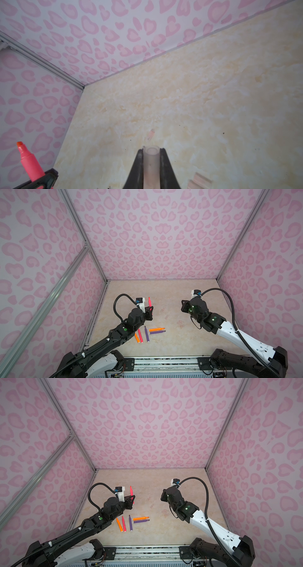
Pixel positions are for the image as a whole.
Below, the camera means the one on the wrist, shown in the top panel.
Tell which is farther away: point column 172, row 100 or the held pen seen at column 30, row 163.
point column 172, row 100
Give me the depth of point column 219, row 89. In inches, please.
12.9 inches
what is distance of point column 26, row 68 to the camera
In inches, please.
22.3 inches
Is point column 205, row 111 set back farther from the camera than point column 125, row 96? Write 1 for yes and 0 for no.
0
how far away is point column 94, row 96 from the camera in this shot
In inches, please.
25.3 inches
